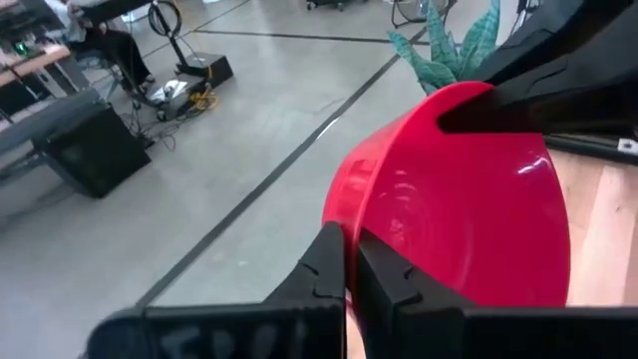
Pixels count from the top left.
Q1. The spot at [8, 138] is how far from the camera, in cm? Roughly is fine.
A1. 208

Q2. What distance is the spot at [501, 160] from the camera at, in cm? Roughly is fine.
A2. 16

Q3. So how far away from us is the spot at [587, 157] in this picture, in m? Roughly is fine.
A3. 0.52

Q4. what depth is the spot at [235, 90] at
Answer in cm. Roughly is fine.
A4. 314

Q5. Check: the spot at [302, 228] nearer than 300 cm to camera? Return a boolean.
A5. True

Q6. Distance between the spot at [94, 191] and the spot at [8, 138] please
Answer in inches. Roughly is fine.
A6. 23

